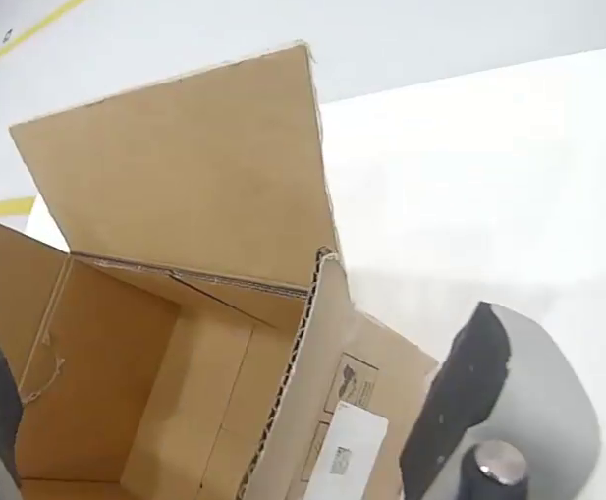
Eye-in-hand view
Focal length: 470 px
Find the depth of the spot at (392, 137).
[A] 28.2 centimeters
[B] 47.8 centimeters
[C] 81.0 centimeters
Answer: B
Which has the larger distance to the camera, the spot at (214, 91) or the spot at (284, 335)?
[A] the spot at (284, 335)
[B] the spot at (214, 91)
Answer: A
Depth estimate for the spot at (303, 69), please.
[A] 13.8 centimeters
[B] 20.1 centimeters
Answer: B
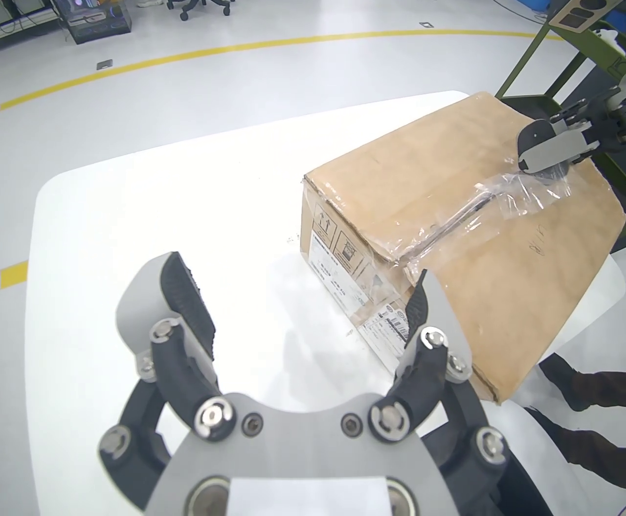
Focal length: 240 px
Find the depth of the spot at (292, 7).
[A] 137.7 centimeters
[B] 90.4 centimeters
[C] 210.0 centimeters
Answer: C
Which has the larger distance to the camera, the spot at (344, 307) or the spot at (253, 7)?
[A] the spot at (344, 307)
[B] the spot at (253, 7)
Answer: B
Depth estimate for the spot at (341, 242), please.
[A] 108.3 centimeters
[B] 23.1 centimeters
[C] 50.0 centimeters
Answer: B
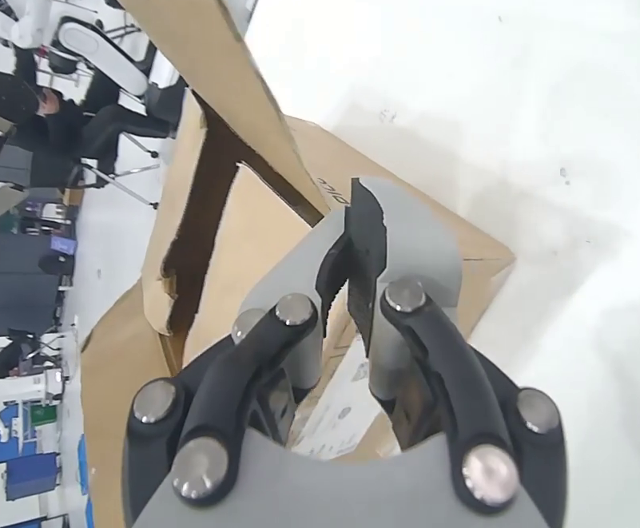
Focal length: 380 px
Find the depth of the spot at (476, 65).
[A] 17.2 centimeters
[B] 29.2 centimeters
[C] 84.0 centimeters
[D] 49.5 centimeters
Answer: B
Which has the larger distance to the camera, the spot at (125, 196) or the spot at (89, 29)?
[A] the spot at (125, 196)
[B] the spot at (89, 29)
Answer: A
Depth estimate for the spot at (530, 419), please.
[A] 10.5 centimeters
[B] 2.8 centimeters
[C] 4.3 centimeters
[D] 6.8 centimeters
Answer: D
